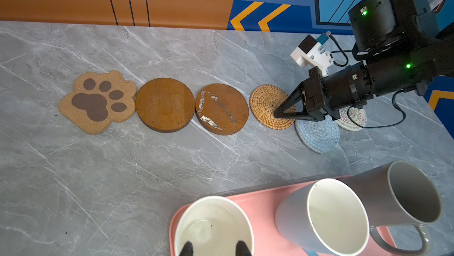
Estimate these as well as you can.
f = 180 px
Q1. Give your best guess for how wide the plain brown disc at x=164, y=98 is. [cm] Reply in plain English.
A1. My estimate is 11 centimetres.

Q2. Out of the white mug at x=321, y=218 and the plain brown disc at x=164, y=98, which is closer in? Reply in plain English.
A2. That's the white mug.

Q3. The white cup at x=213, y=224 — depth? [cm] Reply in plain English.
A3. 28 centimetres or so.

